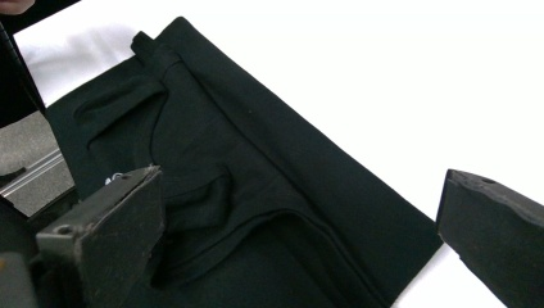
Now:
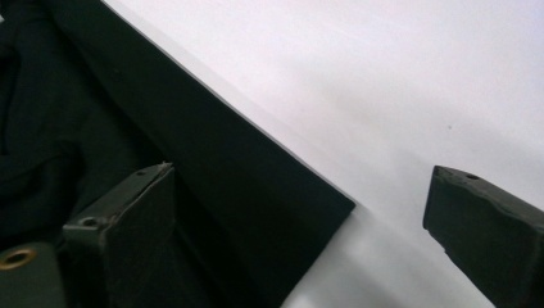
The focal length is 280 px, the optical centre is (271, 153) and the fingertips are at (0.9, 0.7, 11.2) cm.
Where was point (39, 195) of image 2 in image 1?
[211, 203]
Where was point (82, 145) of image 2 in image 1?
[229, 167]
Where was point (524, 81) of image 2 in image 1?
out of view
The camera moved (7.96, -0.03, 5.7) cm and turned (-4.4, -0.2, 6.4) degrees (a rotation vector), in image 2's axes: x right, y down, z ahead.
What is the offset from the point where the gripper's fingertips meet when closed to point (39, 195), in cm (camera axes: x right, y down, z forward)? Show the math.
In image 1: (211, 203)
Lens distortion: small
With the camera's turn undone = (211, 203) rotated by (4.4, 0.2, -6.4) degrees = (217, 187)
Parallax in x = 217 - 39 = 178 px
Pixels from centre = 217 - 271 = -54 px
Depth = (focal length * move right - pixels from centre * move ahead) / parallax = (280 * 7.96 - (-54) * 5.7) / 178 = (2228.8 - (-307.8)) / 178 = 2536.6 / 178 = 14.3 cm
Right of the camera ~ -12.0 cm
Down from the camera ~ 2.2 cm
From the fingertips = (right, down, depth) - fingertips = (-12.0, 2.2, 14.3) - (0.9, 0.7, 11.2) = (-12.9, 1.5, 3.1) cm
Between the fingers? no
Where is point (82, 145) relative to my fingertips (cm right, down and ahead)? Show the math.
In image 1: (229, 167)
Lens distortion: small
With the camera's turn undone = (229, 167) rotated by (4.4, 0.2, -6.4) degrees = (231, 150)
Parallax in x = 231 - 82 = 149 px
Pixels from centre = 231 - 271 = -40 px
Depth = (focal length * move right - pixels from centre * move ahead) / parallax = (280 * 7.96 - (-40) * 5.7) / 149 = (2228.8 - (-228)) / 149 = 2456.8 / 149 = 16.5 cm
Right of the camera = (x - centre x) * depth / focal length = (82 - 271) * 16.5 / 280 = -11.1 cm
Down from the camera = (y - centre y) * depth / focal length = (145 - 153) * 16.5 / 280 = -0.5 cm
From the fingertips = (right, down, depth) - fingertips = (-11.1, -0.5, 16.5) - (0.9, 0.7, 11.2) = (-12.0, -1.2, 5.3) cm
Between the fingers? no
